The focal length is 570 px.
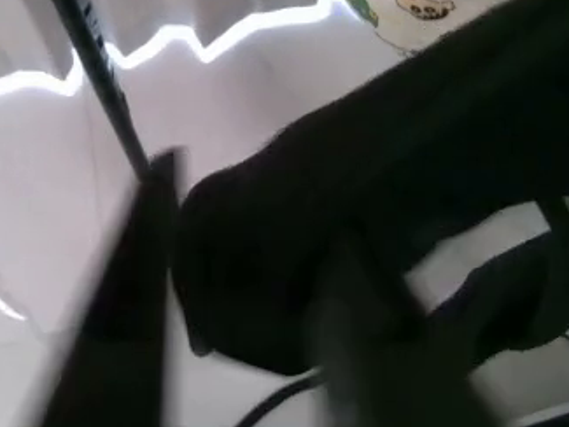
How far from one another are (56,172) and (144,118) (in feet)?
0.757

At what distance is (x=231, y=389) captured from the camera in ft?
3.422

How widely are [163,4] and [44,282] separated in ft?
2.212

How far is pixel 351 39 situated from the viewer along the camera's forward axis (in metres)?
1.361

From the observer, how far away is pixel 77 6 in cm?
53.2

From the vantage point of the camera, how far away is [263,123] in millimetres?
1274

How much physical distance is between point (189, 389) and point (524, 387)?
1.729 feet

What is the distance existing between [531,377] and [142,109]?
2.944ft

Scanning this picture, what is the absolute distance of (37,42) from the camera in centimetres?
120.5

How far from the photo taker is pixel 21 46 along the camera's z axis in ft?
3.938

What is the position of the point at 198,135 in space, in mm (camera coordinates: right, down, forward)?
(-195, -174, 1255)

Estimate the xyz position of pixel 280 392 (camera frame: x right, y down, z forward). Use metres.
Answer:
(-0.013, 0.313, 1.039)

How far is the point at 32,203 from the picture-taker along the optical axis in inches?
45.79

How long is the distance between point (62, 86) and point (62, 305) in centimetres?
52.1

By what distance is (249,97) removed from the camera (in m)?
1.296

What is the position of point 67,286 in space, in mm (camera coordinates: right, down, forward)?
(-438, 147, 1104)

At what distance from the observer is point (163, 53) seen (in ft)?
4.329
